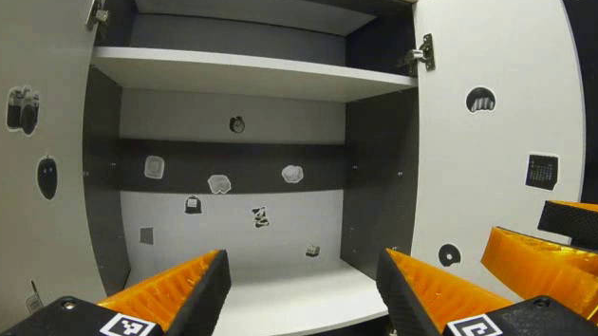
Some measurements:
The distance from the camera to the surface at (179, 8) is 47.3 centimetres.
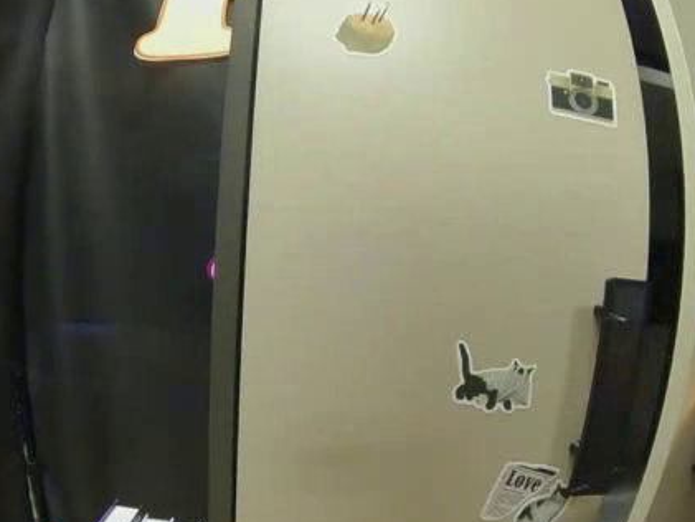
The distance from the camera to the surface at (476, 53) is 30.6 centimetres.
